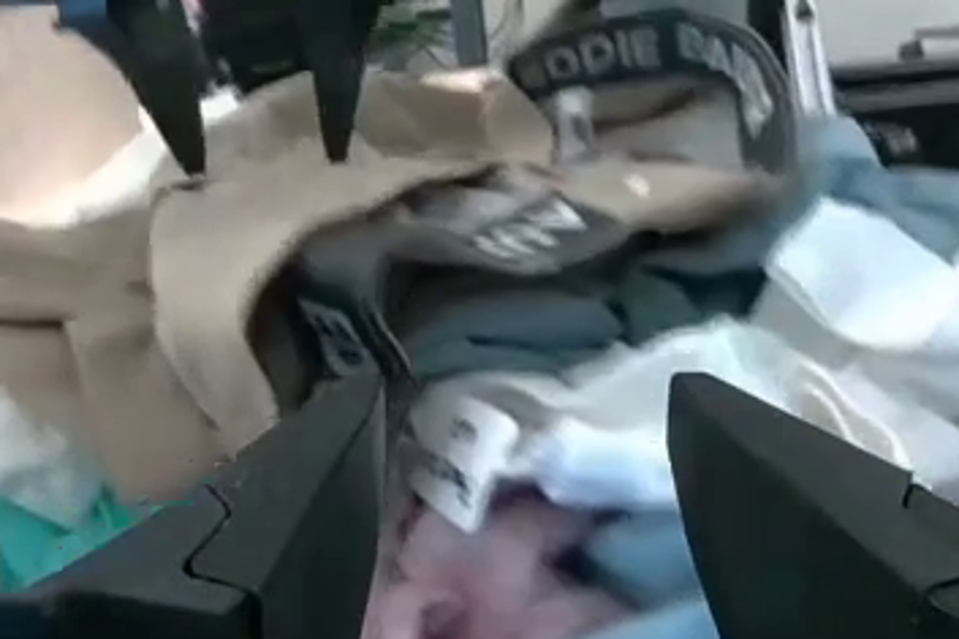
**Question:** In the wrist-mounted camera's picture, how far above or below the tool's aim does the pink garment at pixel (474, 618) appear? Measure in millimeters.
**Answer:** Down 126 mm

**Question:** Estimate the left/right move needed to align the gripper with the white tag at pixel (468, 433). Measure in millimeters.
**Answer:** Left 8 mm

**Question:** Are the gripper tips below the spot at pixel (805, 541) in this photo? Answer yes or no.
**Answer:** No

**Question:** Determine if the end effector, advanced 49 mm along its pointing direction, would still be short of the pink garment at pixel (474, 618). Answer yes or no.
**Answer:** Yes

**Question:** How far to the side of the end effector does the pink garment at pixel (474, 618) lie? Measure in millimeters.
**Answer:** Left 7 mm

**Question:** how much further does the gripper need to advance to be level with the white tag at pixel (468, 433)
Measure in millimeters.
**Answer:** 134 mm

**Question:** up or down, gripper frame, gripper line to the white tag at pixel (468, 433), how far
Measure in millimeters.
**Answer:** Down 82 mm

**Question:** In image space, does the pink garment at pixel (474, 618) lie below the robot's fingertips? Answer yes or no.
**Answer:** Yes

